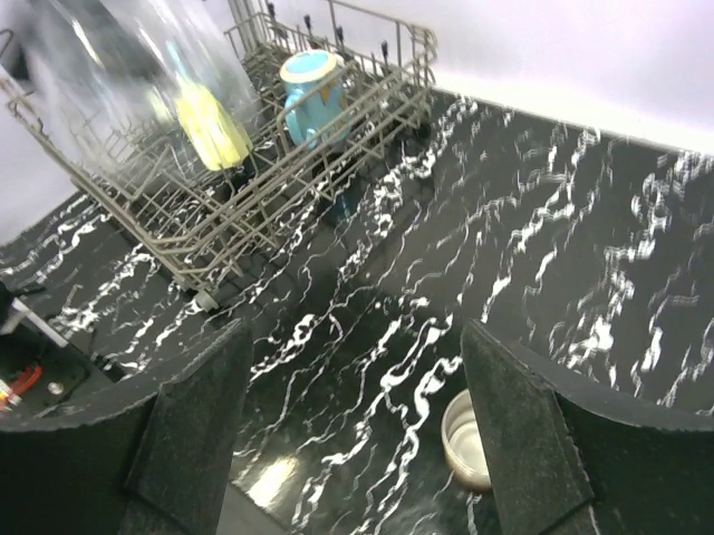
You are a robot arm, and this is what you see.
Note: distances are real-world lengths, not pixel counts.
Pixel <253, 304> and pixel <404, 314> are 8 inches apart.
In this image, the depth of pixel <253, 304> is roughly 23 inches.
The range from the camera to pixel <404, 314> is 21 inches.
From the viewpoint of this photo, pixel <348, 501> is 17 inches away.
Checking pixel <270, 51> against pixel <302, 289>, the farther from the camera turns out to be pixel <270, 51>.
